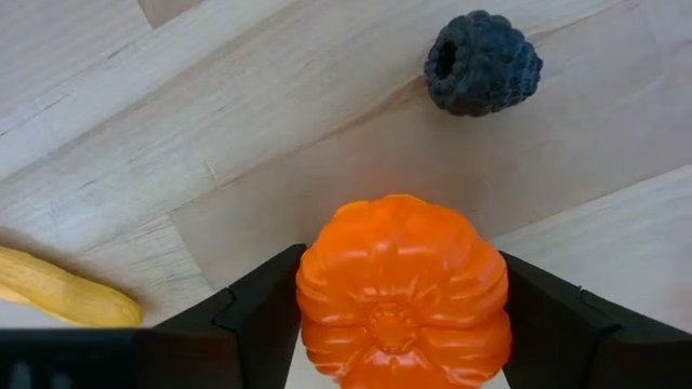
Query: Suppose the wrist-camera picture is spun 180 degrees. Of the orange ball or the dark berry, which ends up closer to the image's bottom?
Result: the dark berry
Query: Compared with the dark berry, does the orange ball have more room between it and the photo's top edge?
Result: yes
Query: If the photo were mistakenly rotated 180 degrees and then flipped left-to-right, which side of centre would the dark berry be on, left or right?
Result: right
